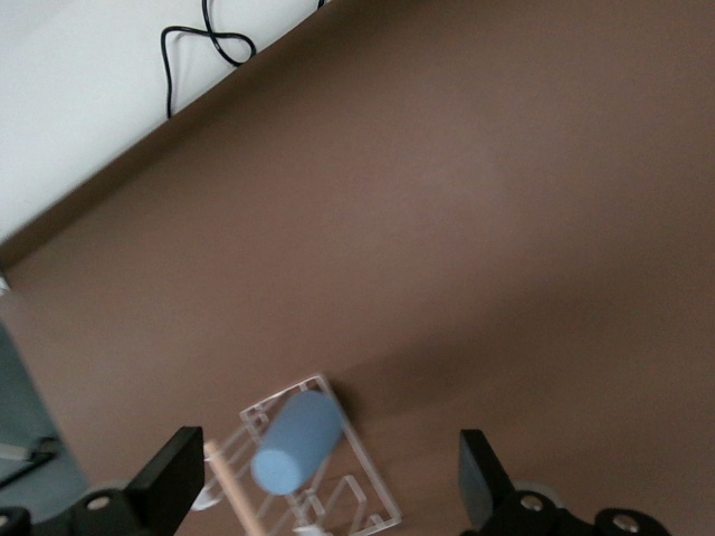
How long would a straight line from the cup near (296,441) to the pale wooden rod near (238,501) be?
~3.1 inches.
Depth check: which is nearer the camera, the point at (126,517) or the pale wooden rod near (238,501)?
The point at (126,517).
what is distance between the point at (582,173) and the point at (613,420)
~11.2 inches.
